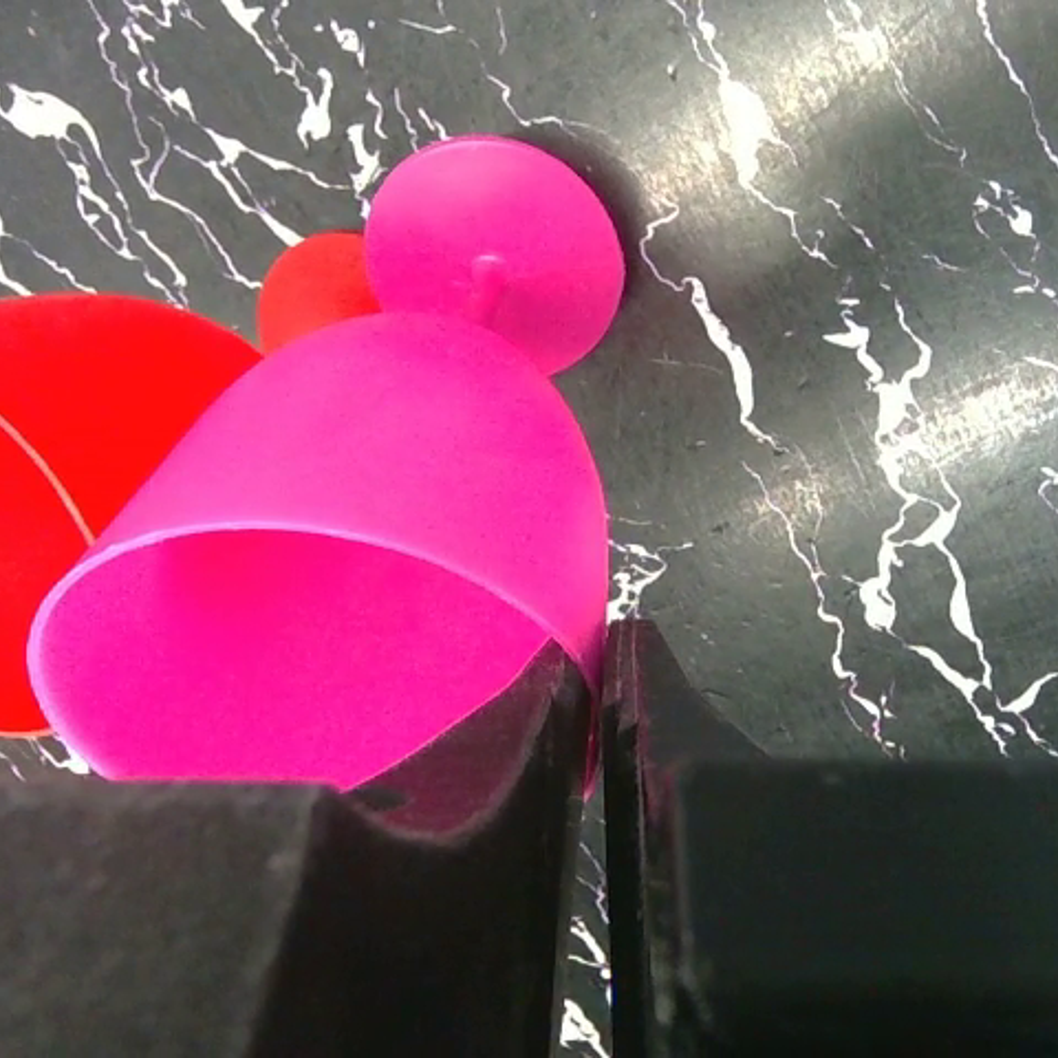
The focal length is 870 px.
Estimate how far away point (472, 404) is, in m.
0.138
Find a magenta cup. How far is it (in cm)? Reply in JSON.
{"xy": [298, 556], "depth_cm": 17.2}
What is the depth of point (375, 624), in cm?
17.5
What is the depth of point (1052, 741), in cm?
31.6
